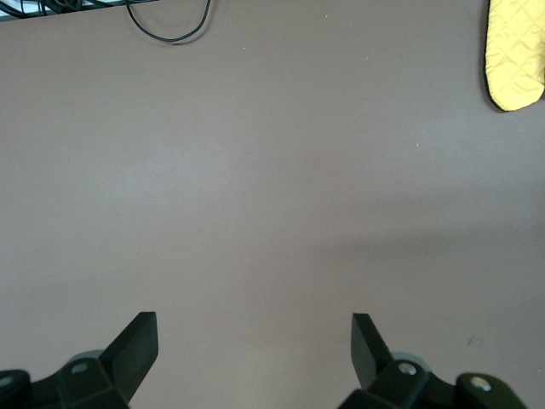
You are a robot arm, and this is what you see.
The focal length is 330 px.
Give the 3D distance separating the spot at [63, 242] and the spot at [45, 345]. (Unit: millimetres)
210 millimeters.

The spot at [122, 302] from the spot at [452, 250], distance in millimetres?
630 millimeters.

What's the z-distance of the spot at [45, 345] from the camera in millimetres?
643 millimeters.

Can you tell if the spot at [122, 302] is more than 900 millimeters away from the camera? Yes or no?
No.

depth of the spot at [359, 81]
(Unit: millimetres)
588 millimeters.

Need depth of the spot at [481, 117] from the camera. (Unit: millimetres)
585 millimeters.

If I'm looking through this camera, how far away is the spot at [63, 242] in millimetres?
627 millimeters.

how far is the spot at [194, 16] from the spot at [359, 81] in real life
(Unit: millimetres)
319 millimeters.

